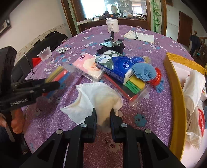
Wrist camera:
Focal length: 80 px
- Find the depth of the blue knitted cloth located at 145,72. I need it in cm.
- 12.6 centimetres
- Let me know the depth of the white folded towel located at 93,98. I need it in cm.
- 12.2 centimetres
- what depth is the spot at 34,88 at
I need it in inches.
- 3.9 inches
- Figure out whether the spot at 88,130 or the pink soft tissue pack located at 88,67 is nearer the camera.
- The spot at 88,130
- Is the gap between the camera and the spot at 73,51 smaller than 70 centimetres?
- Yes
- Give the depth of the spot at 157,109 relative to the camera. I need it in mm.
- 117 millimetres
